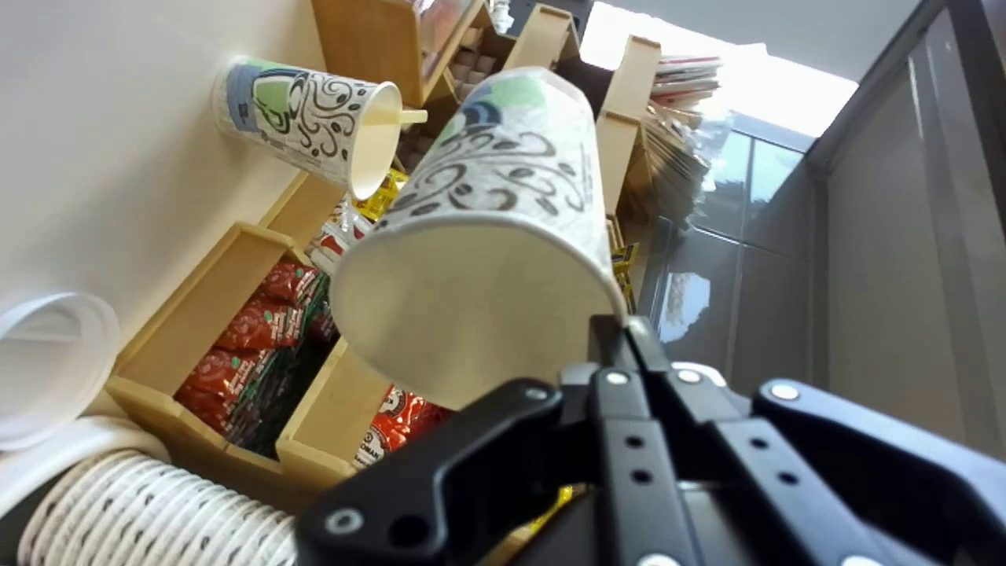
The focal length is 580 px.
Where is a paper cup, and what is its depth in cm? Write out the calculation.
Position in the image: (312, 115)
Edges: (297, 166), (314, 70)
Span in the image = √((314 - 297)² + (166 - 70)²) = 97 px
Actual span ≈ 6.6 cm
Distance from the camera = focal length × actual span / span in the image = 580 × 6.6 / 97 = 39.5 cm
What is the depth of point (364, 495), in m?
0.090
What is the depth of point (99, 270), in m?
0.360
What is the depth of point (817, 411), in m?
0.113
